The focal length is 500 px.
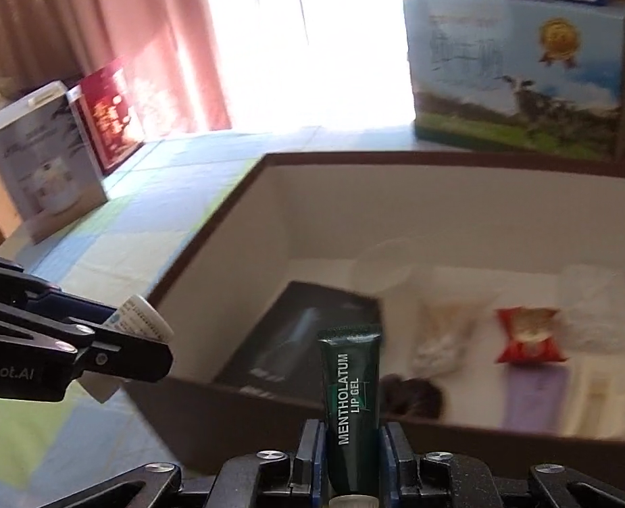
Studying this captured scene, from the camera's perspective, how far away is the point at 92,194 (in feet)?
2.126

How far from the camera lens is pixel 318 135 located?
2.279 feet

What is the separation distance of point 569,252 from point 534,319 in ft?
0.265

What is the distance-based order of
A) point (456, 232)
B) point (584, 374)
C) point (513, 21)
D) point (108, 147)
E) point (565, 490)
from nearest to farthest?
point (565, 490) < point (584, 374) < point (456, 232) < point (513, 21) < point (108, 147)

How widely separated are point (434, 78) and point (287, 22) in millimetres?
1160

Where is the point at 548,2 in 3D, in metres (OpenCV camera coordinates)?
(0.229, -0.262, 0.426)

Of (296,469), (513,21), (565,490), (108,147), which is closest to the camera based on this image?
(565,490)

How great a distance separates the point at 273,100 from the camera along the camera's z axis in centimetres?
170.2

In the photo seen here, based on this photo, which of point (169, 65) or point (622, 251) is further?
point (169, 65)

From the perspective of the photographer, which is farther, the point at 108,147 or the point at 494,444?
the point at 108,147

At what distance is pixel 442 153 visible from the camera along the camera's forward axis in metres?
0.361

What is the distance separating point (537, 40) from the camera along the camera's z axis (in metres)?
0.447

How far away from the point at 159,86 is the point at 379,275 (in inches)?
55.95

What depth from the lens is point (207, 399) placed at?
22.9 cm

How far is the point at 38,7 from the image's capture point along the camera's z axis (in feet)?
4.875

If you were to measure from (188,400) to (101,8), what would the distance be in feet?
5.238

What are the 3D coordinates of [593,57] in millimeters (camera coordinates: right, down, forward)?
(268, -202, 416)

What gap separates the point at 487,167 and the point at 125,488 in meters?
0.332

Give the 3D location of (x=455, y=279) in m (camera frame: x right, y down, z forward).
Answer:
(0.118, 0.020, 0.407)

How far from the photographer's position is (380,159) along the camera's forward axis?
38.0 cm

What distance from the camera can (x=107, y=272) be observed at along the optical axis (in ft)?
1.730

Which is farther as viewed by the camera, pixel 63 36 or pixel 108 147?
pixel 63 36

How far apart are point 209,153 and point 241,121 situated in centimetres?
92.3
